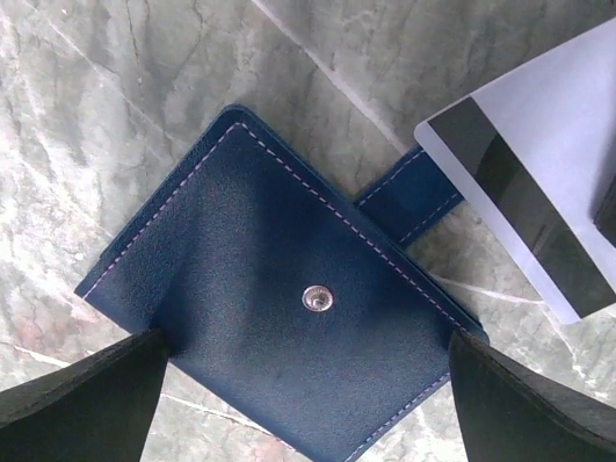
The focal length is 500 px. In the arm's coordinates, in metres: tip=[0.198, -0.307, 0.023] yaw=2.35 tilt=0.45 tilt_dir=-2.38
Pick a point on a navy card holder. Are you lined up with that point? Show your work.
Navy card holder: pixel (248, 266)
Where the gripper would land: (304, 339)
Offset right in the image: about -0.015 m
Offset up in the image: about 0.023 m
Image right, in the arm's axes = (cos(yaw), sin(yaw)) = (cos(2.35), sin(2.35)) = (-0.703, 0.711)
Image up, in the arm's axes = (-sin(yaw), cos(yaw)) = (-0.711, -0.703)
Move = offset right * image right + offset up * image up = -0.015 * (-0.703, 0.711) + 0.023 * (-0.711, -0.703) = (-0.006, -0.027) m
Target = tip + move = (0.198, -0.307) + (-0.006, -0.027) = (0.192, -0.334) m
Length of the move = sqrt((-0.006)^2 + (-0.027)^2) = 0.028 m
Lined up (within 0.02 m)? 0.028 >= 0.02, so no
